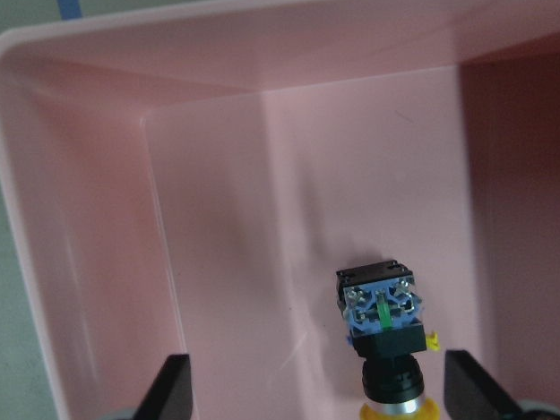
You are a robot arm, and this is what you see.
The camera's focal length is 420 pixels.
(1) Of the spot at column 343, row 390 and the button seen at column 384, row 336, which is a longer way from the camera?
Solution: spot at column 343, row 390
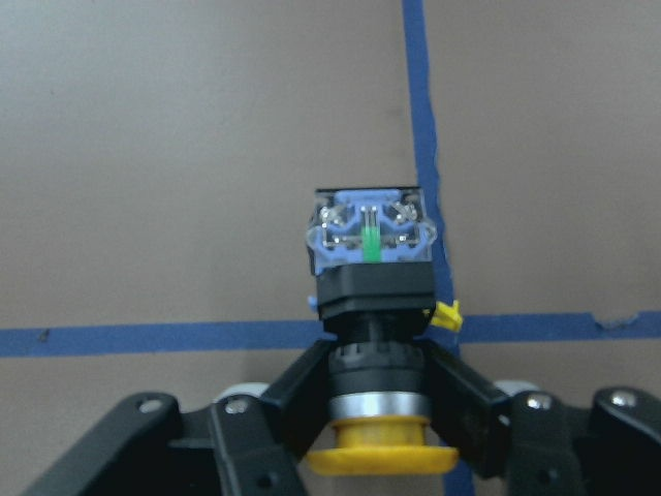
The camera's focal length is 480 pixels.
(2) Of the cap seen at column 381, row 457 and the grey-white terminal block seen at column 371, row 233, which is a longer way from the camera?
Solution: grey-white terminal block
